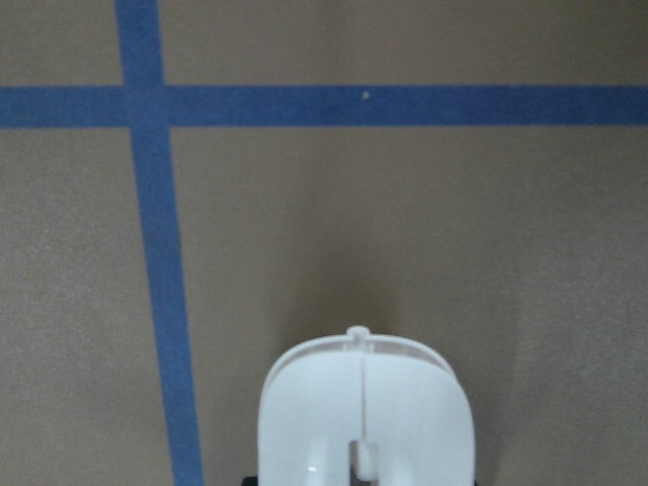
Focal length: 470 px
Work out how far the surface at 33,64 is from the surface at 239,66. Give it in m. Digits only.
0.05
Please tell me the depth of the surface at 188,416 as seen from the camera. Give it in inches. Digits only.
6
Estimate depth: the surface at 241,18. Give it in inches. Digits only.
4
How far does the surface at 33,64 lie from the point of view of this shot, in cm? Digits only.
12
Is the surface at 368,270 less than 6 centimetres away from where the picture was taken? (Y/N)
N
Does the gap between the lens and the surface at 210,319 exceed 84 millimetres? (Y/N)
Y
